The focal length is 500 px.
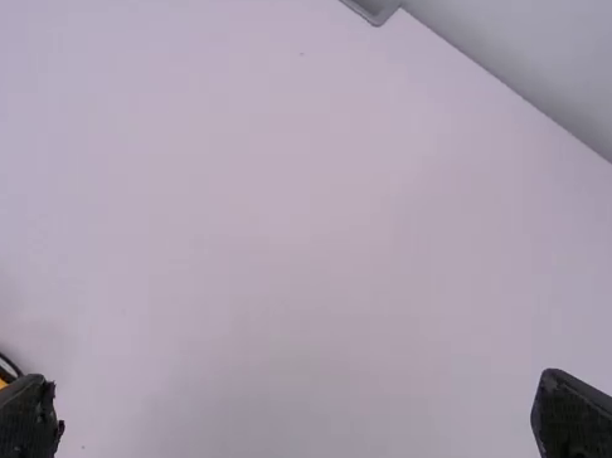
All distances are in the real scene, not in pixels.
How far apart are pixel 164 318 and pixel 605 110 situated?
0.34 m

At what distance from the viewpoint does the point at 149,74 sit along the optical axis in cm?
31.6

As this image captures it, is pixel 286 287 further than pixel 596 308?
No

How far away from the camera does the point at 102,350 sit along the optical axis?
25.7 centimetres

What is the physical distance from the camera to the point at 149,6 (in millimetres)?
333

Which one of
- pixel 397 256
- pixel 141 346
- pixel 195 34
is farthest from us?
pixel 195 34

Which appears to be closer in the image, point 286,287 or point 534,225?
point 286,287

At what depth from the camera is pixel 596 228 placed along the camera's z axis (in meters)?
0.34

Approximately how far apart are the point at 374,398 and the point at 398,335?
0.04m

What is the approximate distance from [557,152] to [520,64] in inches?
2.90

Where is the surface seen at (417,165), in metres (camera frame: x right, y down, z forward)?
(0.075, -0.043, 0.333)

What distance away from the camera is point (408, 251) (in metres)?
0.31

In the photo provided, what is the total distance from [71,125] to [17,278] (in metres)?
0.10

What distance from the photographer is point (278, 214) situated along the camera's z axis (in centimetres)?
30.1

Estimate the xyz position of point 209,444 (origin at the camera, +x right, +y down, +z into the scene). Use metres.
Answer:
(-0.049, 0.111, 0.252)

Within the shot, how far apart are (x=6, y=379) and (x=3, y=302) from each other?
0.160 feet

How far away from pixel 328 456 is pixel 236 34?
0.27 metres

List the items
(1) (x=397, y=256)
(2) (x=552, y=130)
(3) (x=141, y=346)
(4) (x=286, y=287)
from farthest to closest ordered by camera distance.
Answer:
(2) (x=552, y=130), (1) (x=397, y=256), (4) (x=286, y=287), (3) (x=141, y=346)

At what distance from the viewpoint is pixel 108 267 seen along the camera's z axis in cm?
27.1

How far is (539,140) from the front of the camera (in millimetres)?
361

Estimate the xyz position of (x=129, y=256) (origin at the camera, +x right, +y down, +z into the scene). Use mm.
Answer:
(-100, 15, 276)

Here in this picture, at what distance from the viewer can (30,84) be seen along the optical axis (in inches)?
11.70

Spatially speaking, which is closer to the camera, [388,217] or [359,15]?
[388,217]
